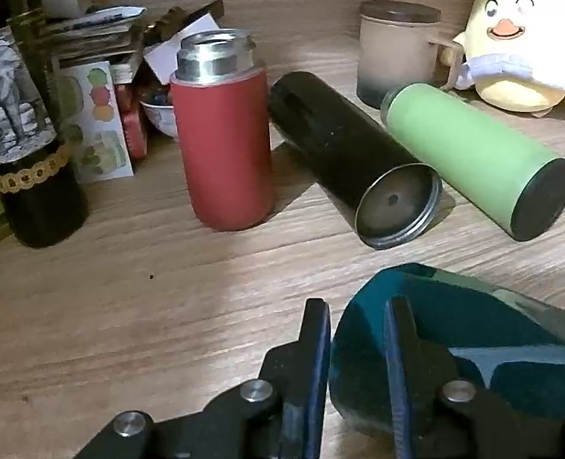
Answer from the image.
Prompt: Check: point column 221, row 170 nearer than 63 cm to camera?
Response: Yes

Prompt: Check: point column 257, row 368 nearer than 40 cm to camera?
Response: Yes

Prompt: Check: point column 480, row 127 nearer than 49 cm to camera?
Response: Yes

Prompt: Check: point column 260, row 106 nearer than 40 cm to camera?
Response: Yes

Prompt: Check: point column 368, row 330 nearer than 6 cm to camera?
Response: No

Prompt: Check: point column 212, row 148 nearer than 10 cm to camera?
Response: No

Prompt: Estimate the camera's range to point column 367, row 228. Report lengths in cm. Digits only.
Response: 25.9

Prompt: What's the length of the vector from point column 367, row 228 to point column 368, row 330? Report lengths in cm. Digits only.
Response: 13.4

